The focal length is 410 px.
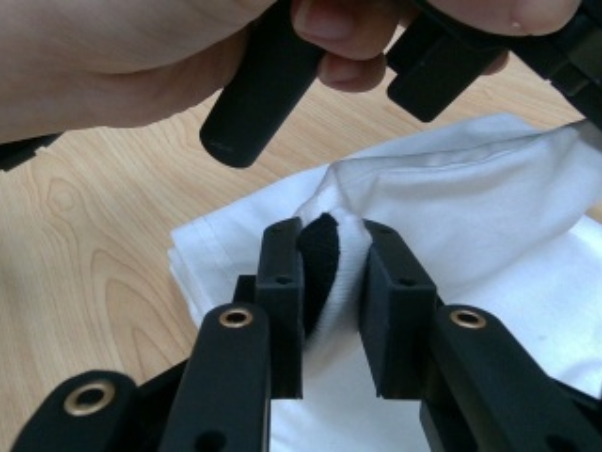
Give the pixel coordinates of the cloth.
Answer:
[493, 255]

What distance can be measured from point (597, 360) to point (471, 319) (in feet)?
0.418

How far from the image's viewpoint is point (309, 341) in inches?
3.50

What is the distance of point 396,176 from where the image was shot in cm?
12.8

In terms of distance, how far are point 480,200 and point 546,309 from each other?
0.083 metres

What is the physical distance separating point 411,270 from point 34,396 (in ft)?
0.621

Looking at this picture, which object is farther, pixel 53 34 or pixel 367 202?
pixel 367 202

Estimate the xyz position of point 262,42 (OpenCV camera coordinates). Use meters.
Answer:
(-0.012, -0.055, 0.121)

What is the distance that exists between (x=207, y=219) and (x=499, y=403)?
0.683 feet

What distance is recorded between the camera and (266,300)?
7.5 cm

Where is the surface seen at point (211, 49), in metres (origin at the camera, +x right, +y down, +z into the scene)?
(-0.025, -0.049, 0.113)

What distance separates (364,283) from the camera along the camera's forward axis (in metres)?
0.093

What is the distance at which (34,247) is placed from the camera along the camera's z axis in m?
0.252

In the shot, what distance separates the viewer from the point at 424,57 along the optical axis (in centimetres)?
11.4

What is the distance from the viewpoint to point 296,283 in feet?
0.249

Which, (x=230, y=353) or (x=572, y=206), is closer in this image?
(x=230, y=353)

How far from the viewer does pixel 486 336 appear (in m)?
0.065
